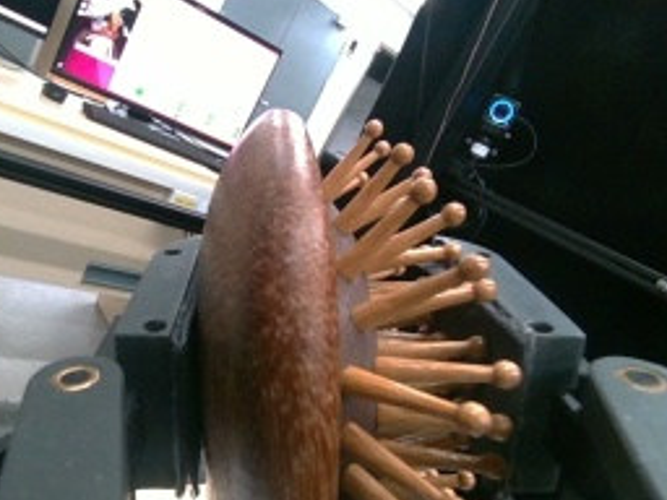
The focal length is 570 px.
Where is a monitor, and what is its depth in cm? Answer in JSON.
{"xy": [149, 50], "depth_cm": 161.6}
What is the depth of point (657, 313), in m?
1.099
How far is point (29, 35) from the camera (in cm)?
155.1
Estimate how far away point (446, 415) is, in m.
0.079
